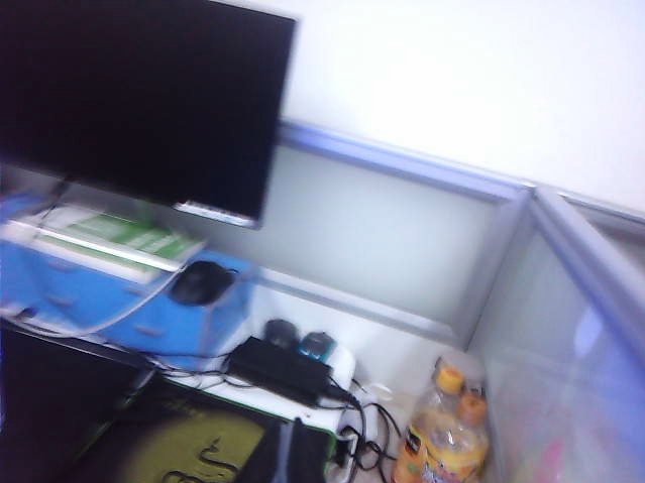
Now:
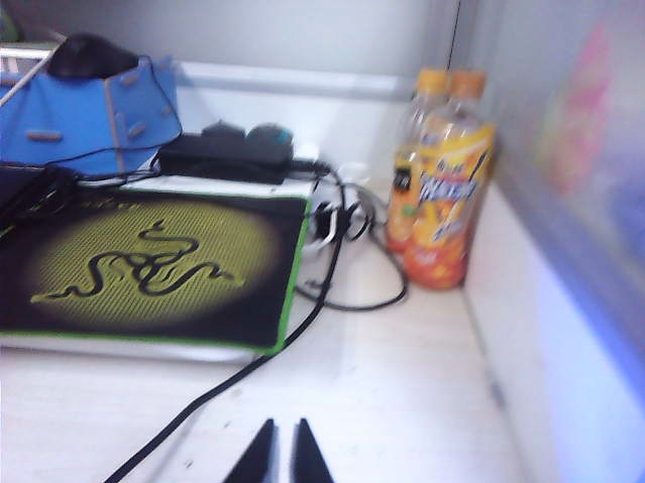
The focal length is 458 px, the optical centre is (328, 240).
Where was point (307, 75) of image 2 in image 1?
[359, 300]
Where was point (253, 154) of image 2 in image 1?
[300, 378]
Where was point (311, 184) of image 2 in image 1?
[339, 414]
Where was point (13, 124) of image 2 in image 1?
[130, 318]
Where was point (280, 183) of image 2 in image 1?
[315, 406]
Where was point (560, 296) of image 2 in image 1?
out of view
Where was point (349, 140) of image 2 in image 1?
[382, 357]
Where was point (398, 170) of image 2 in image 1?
[411, 435]
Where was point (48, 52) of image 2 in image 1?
[173, 272]
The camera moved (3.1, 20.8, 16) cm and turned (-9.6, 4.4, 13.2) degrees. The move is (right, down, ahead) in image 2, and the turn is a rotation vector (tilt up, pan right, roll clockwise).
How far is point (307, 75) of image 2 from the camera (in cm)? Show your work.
In image 1: (359, 300)
Lens distortion: small
Corrected for the turn = (359, 300) rotated by (9.6, -4.4, -13.2) degrees = (328, 219)
Shift in y = 219 − 75 = 144 px
Pixels from centre = 219 − 240 = -21 px
Depth = (focal length × move down − pixels from centre × move ahead) / shift = (458 × 20.8 − (-21) × 16) / 144 = (9526.4 − (-336)) / 144 = 9862.4 / 144 = 68.5 cm
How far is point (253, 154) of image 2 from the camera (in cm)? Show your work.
In image 1: (300, 378)
Lens distortion: small
Corrected for the turn = (300, 378) rotated by (9.6, -4.4, -13.2) degrees = (289, 305)
Shift in y = 305 − 154 = 151 px
Pixels from centre = 305 − 240 = 65 px
Depth = (focal length × move down − pixels from centre × move ahead) / shift = (458 × 20.8 − 65 × 16) / 151 = (9526.4 − 1040) / 151 = 8486.4 / 151 = 56.2 cm
